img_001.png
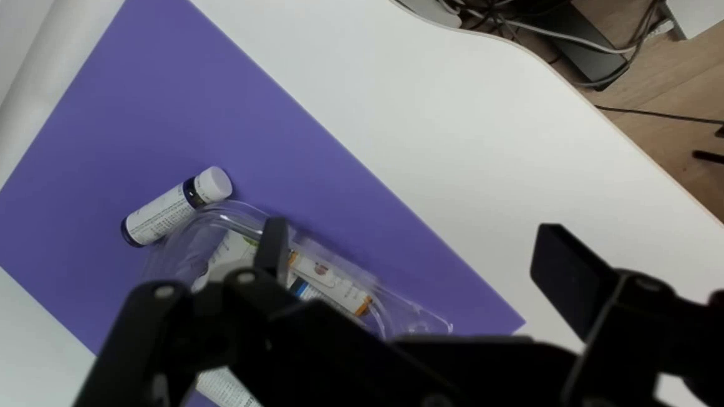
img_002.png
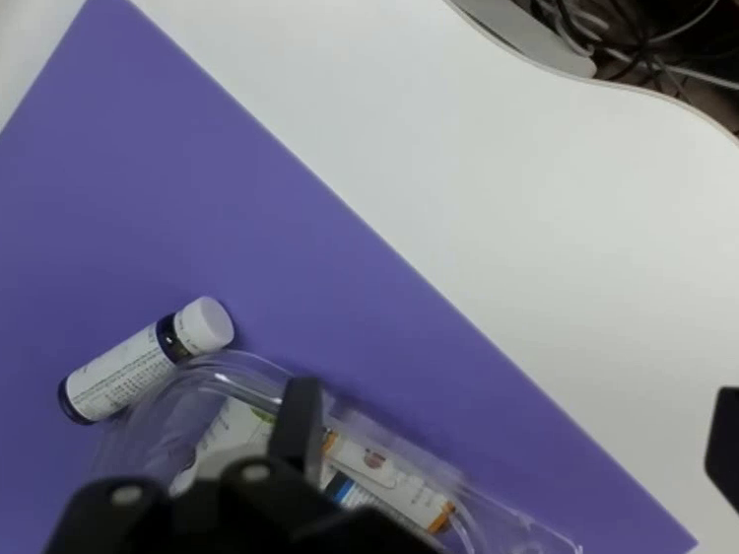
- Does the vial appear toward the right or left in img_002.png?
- left
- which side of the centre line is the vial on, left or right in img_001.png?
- left
